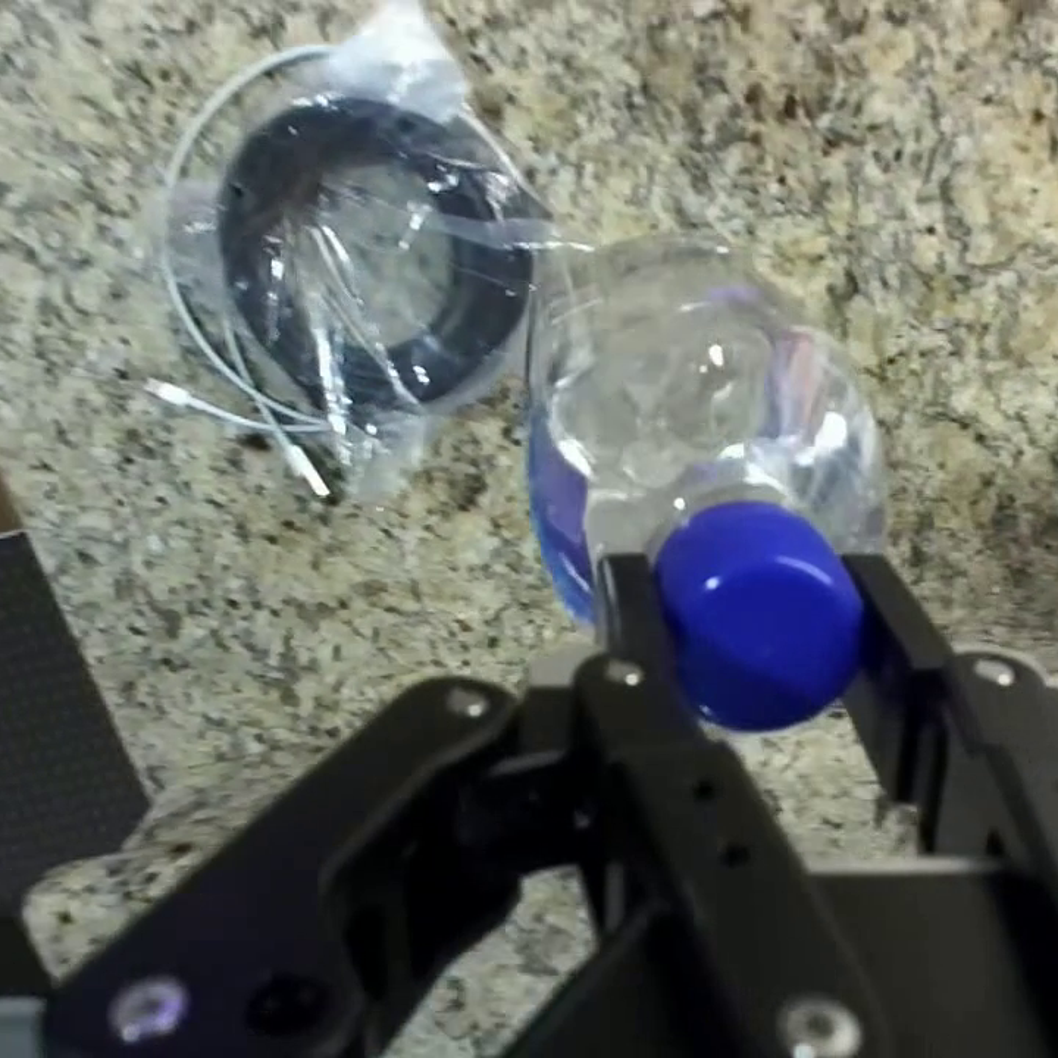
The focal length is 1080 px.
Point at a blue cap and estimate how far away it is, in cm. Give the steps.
Position in the image: (764, 607)
Endpoints: (739, 503), (791, 725)
Size in pixels = sqrt((791 - 739)**2 + (725 - 503)**2) = 228 px
True size ~ 3.3 cm
Depth = focal length * true size / size in pixels = 1080 * 3.3 / 228 = 15.6 cm
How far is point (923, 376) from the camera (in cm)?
46.9
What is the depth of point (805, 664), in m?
0.149
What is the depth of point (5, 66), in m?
0.450
